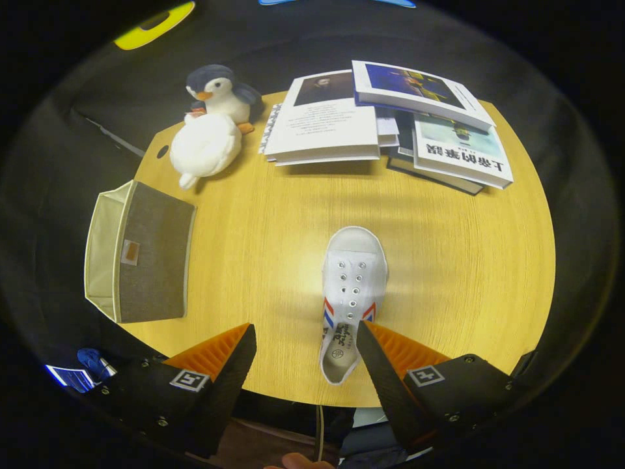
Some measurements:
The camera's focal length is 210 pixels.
> From where this photo was taken, how far away is point (235,271), in cm?
35.0 cm
> Is point (228,133) further away from the camera than point (381,322)? (yes/no)
yes
> Hey, which is nearer the camera, point (340,245) or point (334,181)?
point (340,245)
> How far does the camera sit from point (365,353), in cm?
12.5 cm
> Not the pixel distance, the real one: how far is point (235,271) from point (228,133), in cm?
29.2 cm
